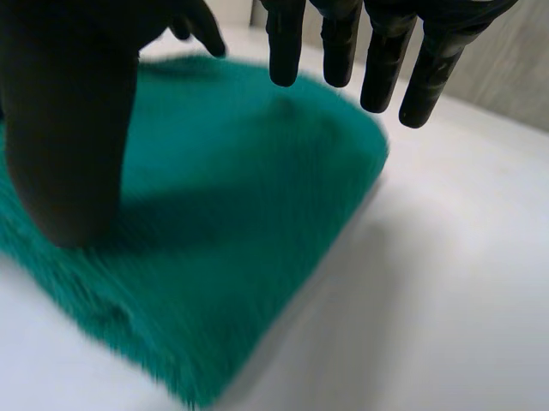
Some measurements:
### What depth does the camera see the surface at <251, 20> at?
About 83.9 centimeters.

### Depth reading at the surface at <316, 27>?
About 72.5 centimeters.

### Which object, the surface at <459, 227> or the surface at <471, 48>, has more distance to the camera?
The surface at <471, 48>.

